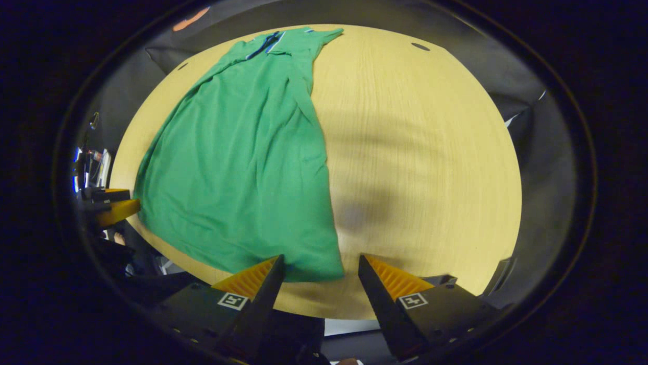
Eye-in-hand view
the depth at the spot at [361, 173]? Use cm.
15.3 cm

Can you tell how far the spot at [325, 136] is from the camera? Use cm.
16.4 cm

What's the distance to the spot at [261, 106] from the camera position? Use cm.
16.8 cm

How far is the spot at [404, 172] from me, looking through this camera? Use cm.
15.0 cm

